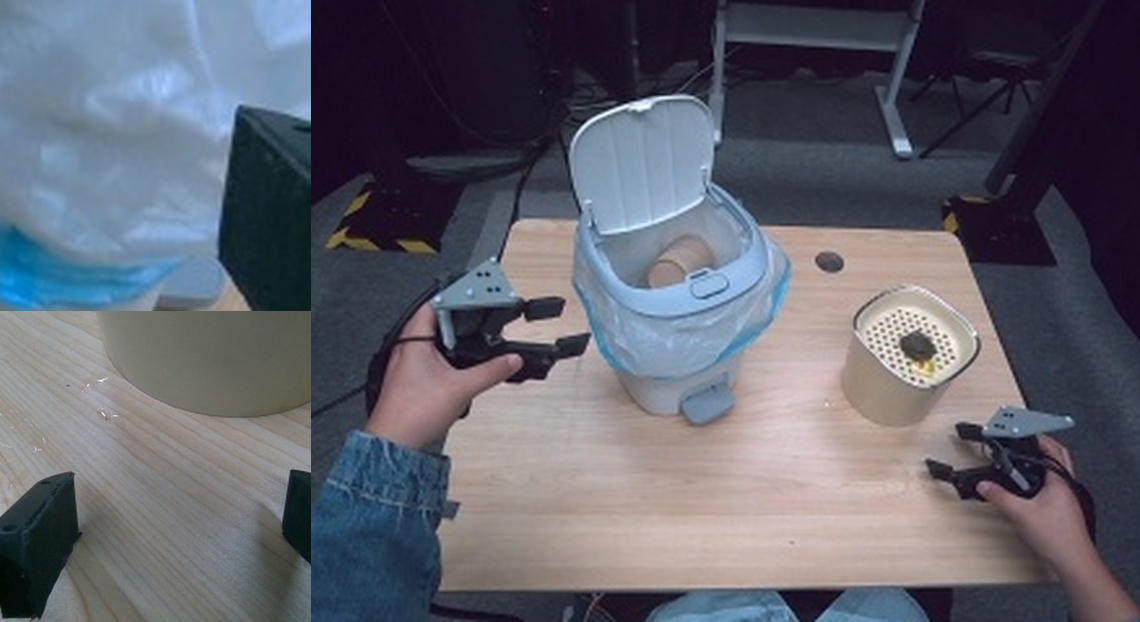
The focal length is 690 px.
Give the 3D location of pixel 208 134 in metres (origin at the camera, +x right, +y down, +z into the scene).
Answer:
(0.010, -0.004, 0.156)

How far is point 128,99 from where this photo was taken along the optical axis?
145mm

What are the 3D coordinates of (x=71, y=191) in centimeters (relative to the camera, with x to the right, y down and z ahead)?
(-1.9, 0.8, 15.6)

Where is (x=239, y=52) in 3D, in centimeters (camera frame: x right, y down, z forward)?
(1.7, -2.2, 15.5)

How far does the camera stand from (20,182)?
0.151m

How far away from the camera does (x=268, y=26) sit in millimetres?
156

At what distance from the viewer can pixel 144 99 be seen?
5.74 inches

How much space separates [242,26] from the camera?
15.2 centimetres

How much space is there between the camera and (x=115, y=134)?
0.492ft

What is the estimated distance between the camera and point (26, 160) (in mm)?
149

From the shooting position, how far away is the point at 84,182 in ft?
0.510

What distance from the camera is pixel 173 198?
16.5 cm
